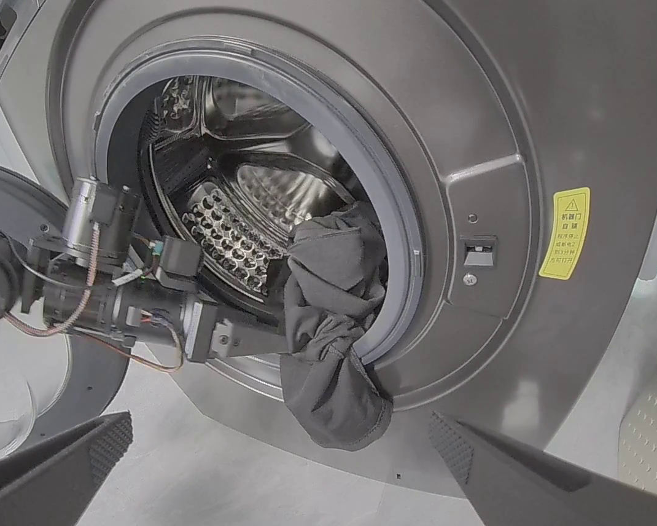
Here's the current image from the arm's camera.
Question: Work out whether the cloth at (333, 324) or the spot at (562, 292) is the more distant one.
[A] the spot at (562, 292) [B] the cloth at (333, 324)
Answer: B

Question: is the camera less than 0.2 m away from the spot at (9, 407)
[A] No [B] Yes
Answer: A

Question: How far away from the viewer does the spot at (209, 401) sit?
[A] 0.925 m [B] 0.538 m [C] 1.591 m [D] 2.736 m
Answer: B

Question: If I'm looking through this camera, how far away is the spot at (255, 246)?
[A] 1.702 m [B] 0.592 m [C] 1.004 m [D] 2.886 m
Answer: B

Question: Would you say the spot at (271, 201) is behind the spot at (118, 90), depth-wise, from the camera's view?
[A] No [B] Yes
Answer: B

